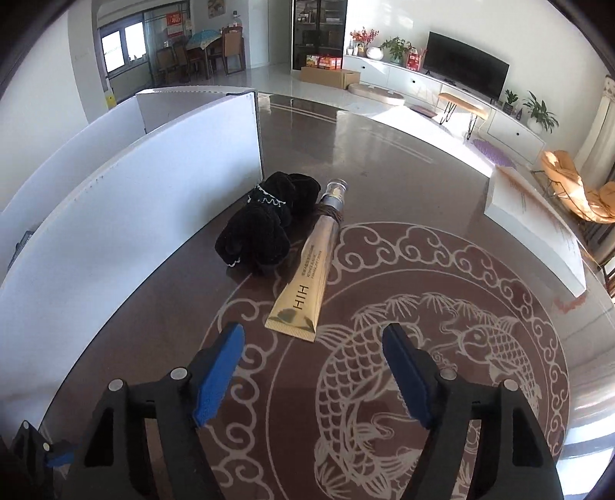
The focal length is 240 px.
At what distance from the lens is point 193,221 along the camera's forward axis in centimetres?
18.4

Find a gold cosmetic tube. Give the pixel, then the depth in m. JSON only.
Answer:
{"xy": [308, 277], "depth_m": 0.162}

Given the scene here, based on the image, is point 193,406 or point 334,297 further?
point 334,297

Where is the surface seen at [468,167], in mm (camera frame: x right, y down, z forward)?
(247, -152, 289)

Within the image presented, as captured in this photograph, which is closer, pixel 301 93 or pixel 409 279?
pixel 409 279

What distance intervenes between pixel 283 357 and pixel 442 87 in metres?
2.663

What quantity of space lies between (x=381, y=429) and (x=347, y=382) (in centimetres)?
3.9

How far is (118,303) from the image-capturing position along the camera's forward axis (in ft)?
0.478

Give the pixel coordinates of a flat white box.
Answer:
(538, 219)

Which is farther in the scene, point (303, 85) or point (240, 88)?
point (303, 85)

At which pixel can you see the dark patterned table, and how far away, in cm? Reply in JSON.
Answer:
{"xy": [384, 173], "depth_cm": 25.3}

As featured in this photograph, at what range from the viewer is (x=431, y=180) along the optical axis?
0.833 ft

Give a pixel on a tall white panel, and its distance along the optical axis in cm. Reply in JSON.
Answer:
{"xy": [154, 185], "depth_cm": 13.2}

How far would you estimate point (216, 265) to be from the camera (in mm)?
176

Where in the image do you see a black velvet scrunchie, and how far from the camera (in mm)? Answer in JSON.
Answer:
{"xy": [265, 227], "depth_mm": 151}

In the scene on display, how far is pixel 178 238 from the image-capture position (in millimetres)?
178

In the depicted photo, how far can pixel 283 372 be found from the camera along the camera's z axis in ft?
0.442

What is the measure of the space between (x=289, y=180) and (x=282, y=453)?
0.611ft

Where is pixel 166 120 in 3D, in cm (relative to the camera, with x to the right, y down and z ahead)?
(-19.3, -19.2, 22.9)

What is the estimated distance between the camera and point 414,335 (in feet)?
0.490

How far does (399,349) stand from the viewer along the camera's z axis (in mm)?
92

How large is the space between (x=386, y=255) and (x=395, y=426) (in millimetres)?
129
